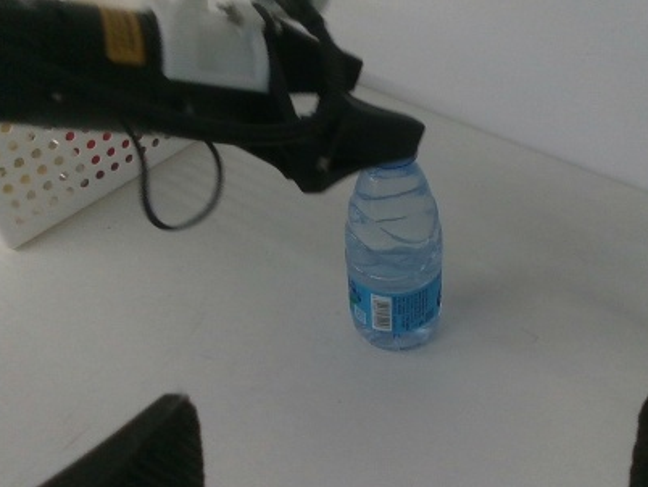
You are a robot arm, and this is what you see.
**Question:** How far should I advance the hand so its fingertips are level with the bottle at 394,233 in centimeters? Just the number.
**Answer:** 31.9

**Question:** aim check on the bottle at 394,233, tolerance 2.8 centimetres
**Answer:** nope

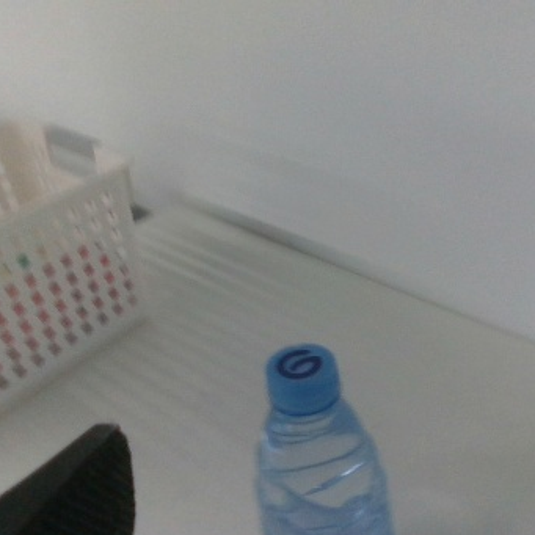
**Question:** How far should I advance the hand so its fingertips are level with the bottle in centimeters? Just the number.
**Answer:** 15.2

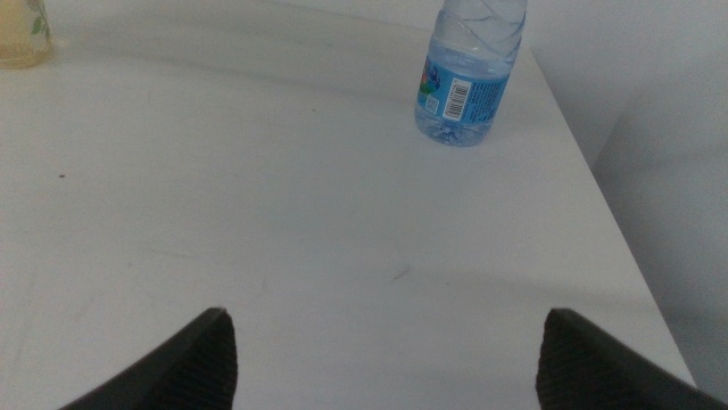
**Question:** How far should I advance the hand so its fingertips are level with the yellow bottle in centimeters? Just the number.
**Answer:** 31.0

